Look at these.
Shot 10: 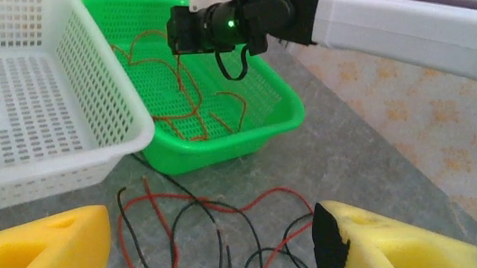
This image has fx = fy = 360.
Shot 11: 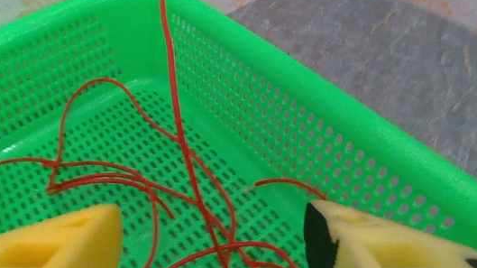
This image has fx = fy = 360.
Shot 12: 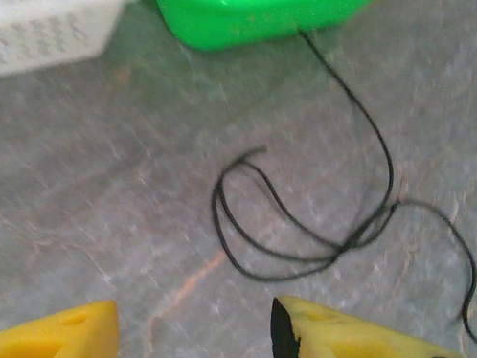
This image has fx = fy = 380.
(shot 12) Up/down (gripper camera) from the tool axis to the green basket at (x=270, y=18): up
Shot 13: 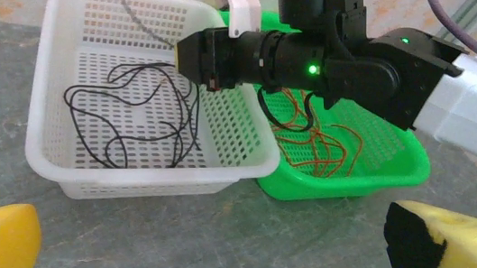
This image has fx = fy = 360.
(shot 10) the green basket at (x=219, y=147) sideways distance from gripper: right 1.0 cm
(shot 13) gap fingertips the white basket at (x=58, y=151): 34.4 cm
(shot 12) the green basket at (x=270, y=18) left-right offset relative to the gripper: right 5.9 cm
